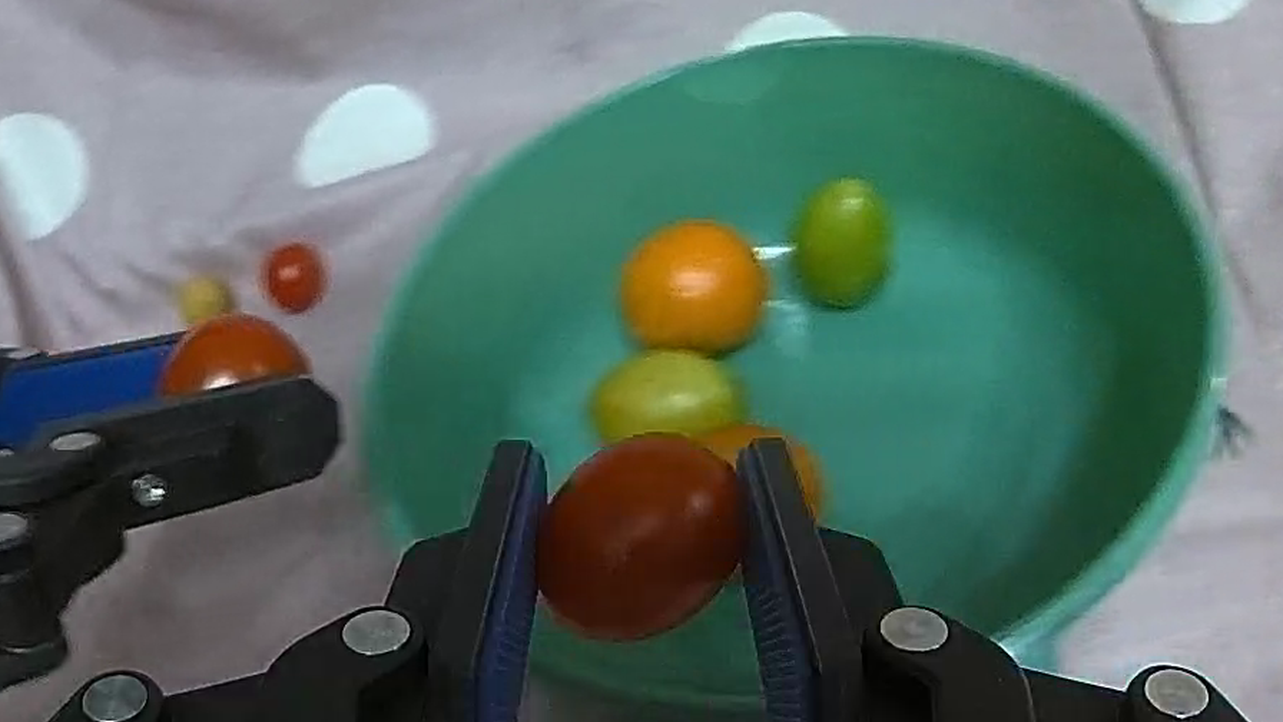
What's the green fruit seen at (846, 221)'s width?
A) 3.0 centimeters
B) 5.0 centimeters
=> A)
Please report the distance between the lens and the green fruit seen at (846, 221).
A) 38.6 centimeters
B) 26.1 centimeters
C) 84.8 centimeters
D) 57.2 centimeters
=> B)
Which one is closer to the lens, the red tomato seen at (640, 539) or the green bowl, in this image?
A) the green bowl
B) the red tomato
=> B)
